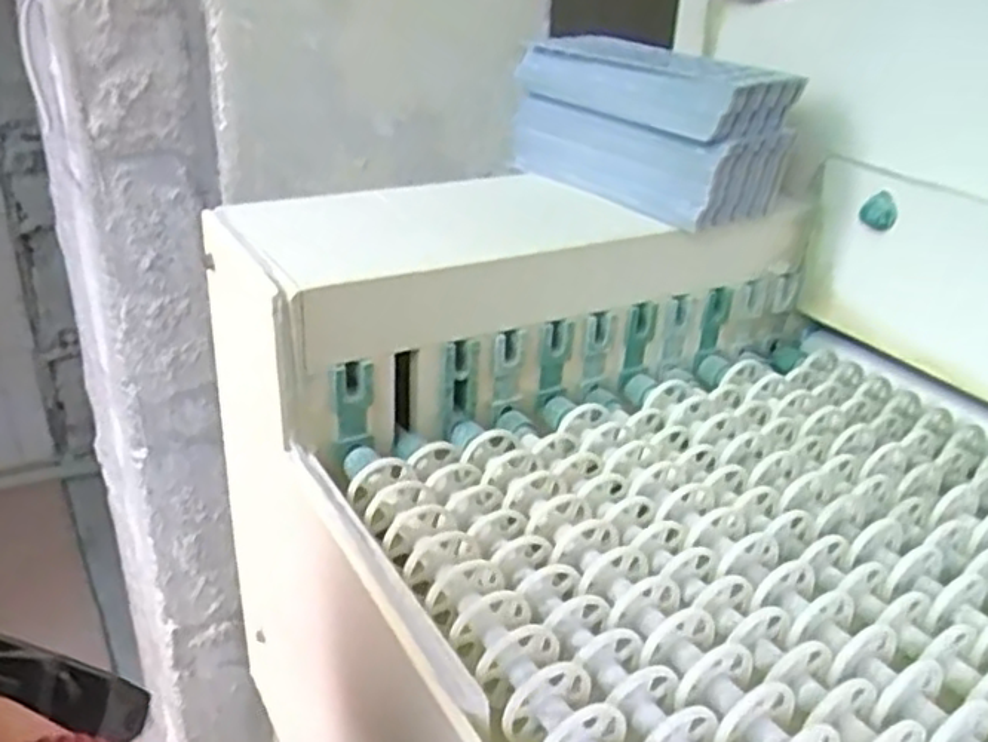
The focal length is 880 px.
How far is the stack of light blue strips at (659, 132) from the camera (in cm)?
63.2
